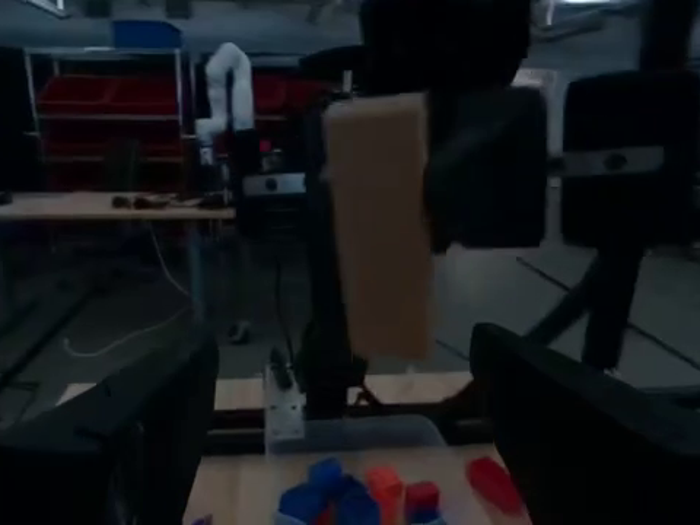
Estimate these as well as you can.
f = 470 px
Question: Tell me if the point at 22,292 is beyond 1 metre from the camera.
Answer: yes

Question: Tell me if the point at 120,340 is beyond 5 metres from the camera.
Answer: no

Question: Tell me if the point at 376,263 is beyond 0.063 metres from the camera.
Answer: yes

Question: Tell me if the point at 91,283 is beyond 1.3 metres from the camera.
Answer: yes

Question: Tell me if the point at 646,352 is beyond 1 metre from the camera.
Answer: yes

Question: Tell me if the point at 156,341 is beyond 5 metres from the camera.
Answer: no

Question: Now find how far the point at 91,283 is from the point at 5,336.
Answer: around 0.78 metres

